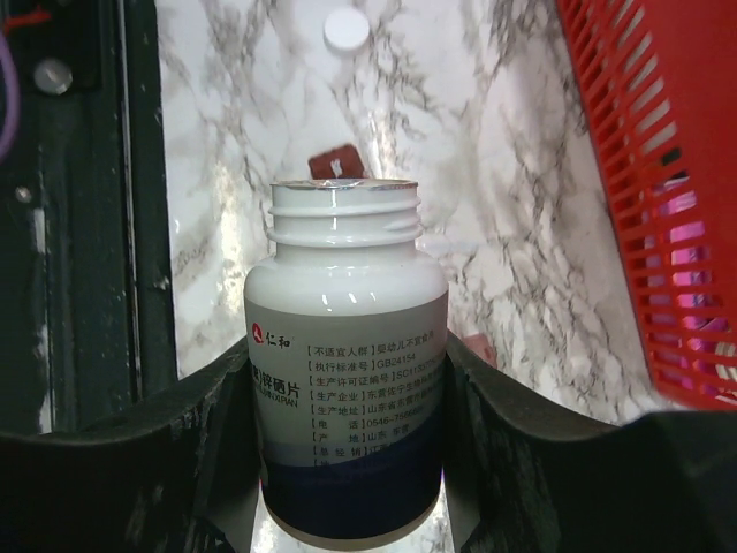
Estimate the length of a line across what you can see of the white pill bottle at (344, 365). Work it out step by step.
Actual span ≈ 4.5 cm
Opposite edges: (252, 365), (442, 365)
Apparent span = 442 - 252 = 190 px
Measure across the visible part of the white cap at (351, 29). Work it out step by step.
Actual span ≈ 3.9 cm
Opposite edges: (324, 29), (369, 29)
Apparent span = 369 - 324 = 45 px
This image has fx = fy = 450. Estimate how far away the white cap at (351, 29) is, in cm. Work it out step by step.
Distance = focal length * actual span / apparent span = 450 * 3.9 / 45 = 39.0 cm
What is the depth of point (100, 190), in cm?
36.9
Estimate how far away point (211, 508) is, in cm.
8.7
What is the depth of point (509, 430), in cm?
6.6
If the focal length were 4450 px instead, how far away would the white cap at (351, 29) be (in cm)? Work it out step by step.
Distance = focal length * actual span / apparent span = 4450 * 3.9 / 45 = 385.7 cm
